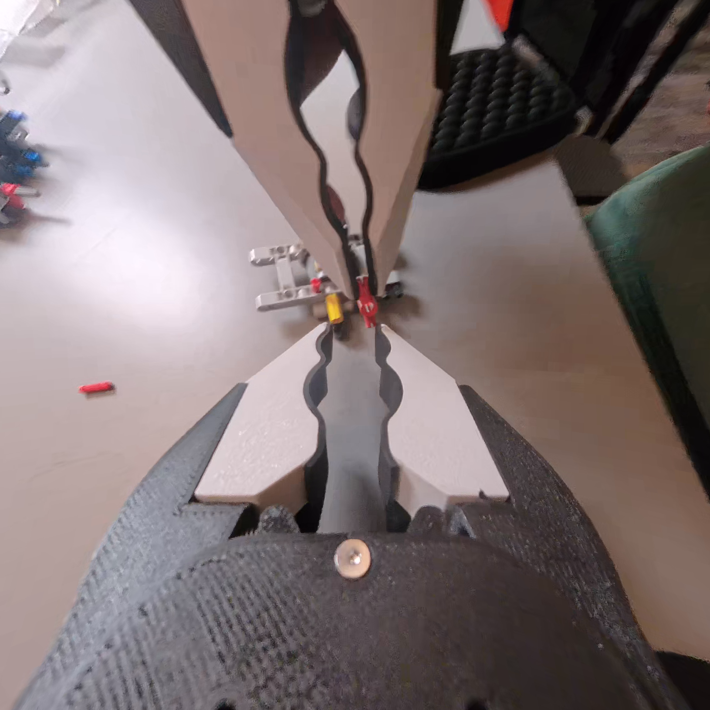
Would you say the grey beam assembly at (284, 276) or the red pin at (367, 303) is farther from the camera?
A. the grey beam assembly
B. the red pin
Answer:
A
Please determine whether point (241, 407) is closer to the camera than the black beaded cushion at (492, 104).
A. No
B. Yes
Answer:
B
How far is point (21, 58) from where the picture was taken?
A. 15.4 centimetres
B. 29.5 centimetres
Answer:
B
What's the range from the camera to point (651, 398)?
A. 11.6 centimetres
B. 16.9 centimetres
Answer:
B
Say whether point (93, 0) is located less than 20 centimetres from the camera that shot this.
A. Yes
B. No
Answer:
B
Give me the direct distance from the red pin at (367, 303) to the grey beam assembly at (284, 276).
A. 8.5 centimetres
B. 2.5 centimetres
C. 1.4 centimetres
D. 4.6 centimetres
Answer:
A
